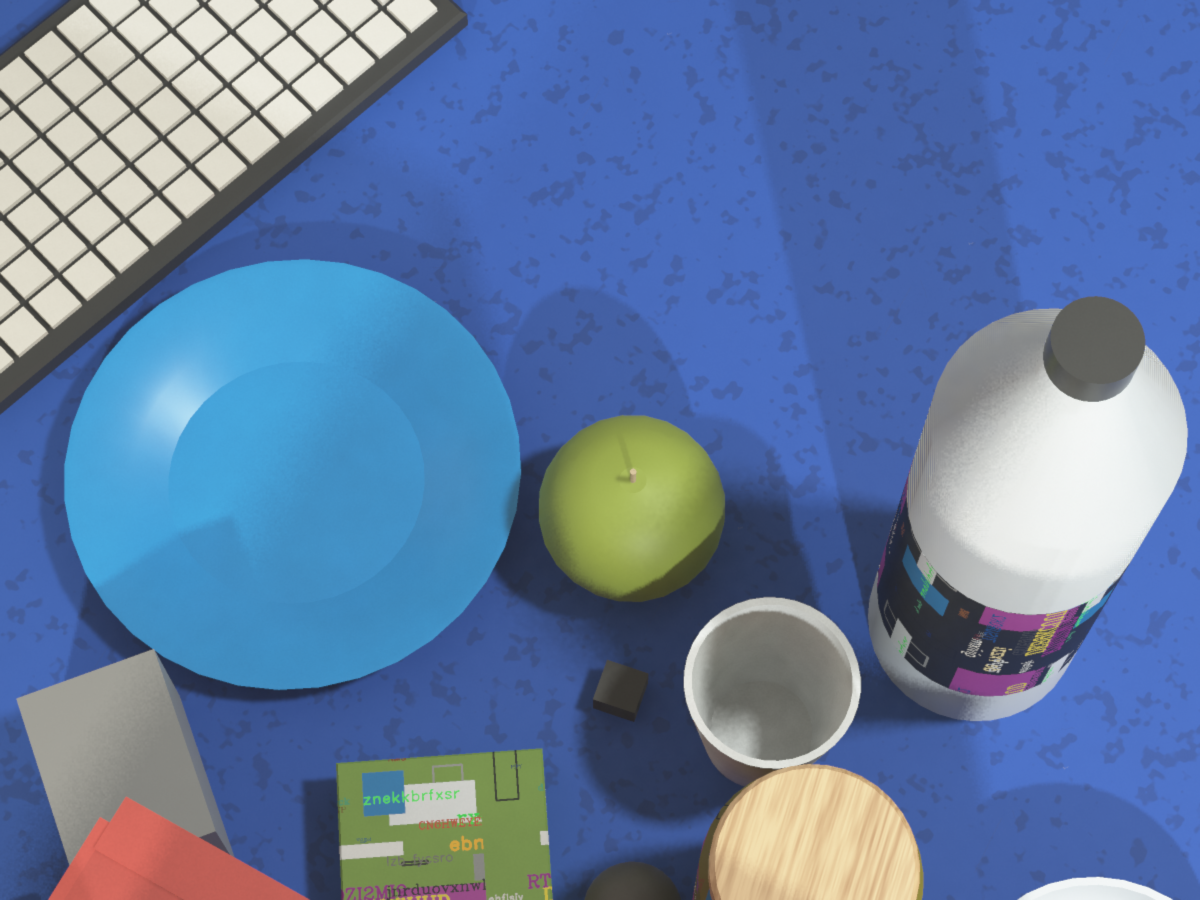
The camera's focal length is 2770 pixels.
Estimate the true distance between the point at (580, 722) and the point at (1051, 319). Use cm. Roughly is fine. Between the point at (580, 722) and the point at (1051, 319), the distance is 32 centimeters.
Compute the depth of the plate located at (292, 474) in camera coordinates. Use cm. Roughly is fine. The plate located at (292, 474) sits 118 centimeters from the camera.
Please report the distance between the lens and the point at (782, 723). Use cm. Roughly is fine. The camera is separated from the point at (782, 723) by 115 centimeters.
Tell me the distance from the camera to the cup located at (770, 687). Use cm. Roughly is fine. The cup located at (770, 687) is at a depth of 115 centimeters.
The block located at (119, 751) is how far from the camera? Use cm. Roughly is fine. Looking through the camera, the block located at (119, 751) is about 107 centimeters away.
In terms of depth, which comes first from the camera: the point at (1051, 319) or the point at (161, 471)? Comparing the point at (1051, 319) with the point at (161, 471), the nearer to the camera is the point at (1051, 319).
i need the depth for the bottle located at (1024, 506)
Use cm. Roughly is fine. The bottle located at (1024, 506) appears at a camera distance of 92 centimeters.
